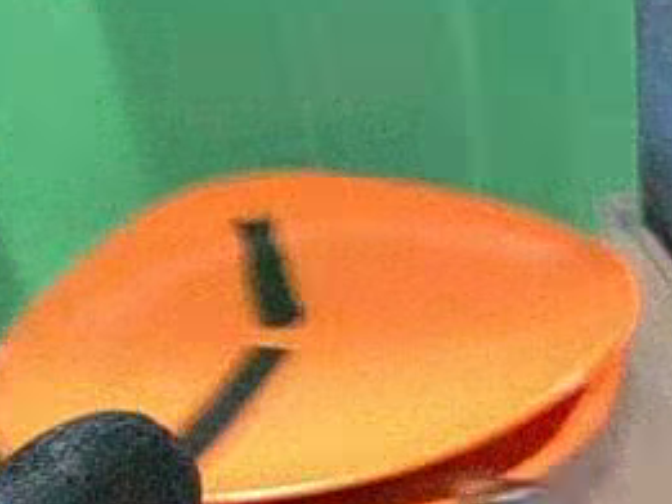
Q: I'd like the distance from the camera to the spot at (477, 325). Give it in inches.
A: 14.8in
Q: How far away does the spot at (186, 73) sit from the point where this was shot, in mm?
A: 529mm
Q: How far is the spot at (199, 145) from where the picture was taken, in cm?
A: 54.1cm
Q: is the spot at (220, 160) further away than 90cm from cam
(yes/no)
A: no
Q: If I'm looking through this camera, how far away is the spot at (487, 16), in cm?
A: 51.7cm
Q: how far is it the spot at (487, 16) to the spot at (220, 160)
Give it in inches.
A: 5.9in
